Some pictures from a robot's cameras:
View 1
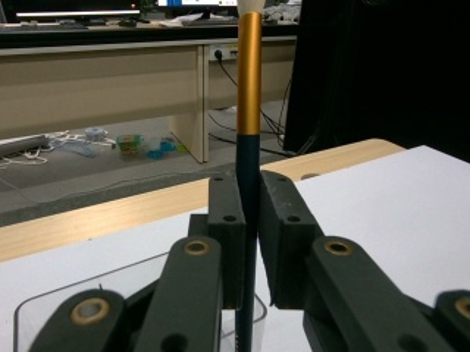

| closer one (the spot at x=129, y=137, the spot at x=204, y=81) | the spot at x=204, y=81 |
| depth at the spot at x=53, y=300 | 0.6 feet |
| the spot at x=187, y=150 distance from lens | 6.5 feet |
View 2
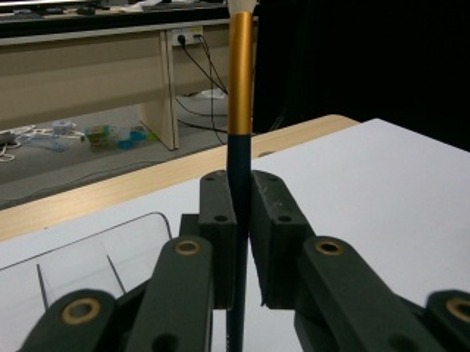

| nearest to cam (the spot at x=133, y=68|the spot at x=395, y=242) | the spot at x=395, y=242 |
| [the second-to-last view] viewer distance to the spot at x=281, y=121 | 6.6 feet |
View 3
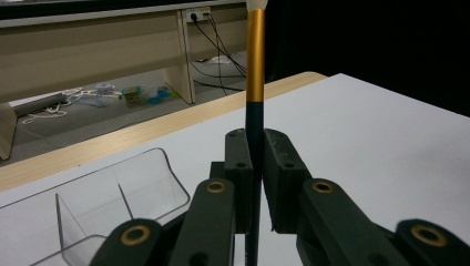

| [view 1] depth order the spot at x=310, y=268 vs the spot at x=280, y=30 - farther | the spot at x=280, y=30 |
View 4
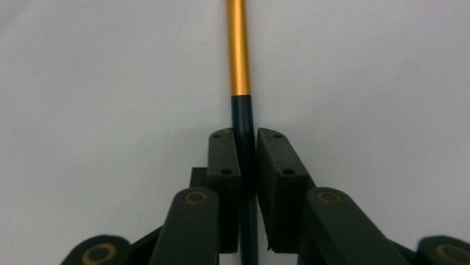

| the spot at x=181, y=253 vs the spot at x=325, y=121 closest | the spot at x=181, y=253 |
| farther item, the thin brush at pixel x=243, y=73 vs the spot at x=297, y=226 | the thin brush at pixel x=243, y=73 |
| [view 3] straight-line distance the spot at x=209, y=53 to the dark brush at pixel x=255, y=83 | 5.8 feet |
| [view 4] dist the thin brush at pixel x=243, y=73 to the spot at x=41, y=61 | 0.3 feet |
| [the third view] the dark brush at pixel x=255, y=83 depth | 0.3 feet |
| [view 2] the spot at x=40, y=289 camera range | 0.6 feet |
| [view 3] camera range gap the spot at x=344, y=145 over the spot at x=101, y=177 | 0.6 feet |
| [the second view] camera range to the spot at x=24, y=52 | 4.1 feet |
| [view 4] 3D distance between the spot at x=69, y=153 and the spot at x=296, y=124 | 0.3 feet |
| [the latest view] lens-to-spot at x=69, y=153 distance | 0.4 feet |
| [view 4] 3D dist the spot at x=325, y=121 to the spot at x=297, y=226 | 0.2 feet |
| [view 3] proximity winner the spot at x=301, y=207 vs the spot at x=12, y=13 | the spot at x=301, y=207 |
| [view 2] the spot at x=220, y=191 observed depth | 0.3 feet |
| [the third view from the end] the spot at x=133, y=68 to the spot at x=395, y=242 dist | 4.8 feet |
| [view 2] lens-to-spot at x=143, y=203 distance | 1.3 feet |
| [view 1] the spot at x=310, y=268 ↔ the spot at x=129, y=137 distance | 6.8 feet |
